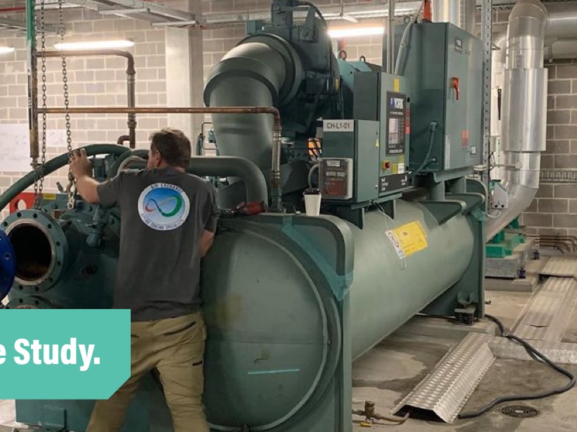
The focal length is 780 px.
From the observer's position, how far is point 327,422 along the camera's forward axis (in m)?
2.81

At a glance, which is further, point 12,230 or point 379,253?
point 379,253

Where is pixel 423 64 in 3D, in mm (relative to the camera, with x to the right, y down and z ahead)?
(762, -856, 4367)

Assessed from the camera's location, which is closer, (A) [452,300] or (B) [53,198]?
(B) [53,198]

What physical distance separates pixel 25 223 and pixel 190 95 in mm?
6351

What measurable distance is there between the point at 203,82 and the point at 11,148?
118 inches

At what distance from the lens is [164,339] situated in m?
2.70

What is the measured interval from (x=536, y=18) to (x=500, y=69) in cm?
86

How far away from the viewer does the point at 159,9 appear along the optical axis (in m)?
7.69

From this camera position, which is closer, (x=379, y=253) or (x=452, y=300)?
(x=379, y=253)

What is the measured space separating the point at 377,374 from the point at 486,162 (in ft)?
6.96

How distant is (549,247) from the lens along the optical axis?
26.3ft

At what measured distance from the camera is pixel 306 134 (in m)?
4.17

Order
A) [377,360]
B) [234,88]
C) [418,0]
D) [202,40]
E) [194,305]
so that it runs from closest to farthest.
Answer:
[194,305] < [234,88] < [377,360] < [418,0] < [202,40]

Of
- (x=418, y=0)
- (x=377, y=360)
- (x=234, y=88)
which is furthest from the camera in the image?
(x=418, y=0)

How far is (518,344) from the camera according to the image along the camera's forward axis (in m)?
4.50

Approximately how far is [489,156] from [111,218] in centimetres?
326

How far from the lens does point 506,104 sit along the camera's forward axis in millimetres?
6335

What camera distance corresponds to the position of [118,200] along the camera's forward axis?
2771mm

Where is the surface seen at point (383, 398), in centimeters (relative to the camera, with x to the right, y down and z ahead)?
(46, 89, 375)

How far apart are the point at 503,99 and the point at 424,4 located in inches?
85.4

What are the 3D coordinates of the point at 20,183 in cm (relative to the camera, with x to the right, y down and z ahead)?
(-101, -13, 299)

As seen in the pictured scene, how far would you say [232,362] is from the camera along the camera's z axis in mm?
2805
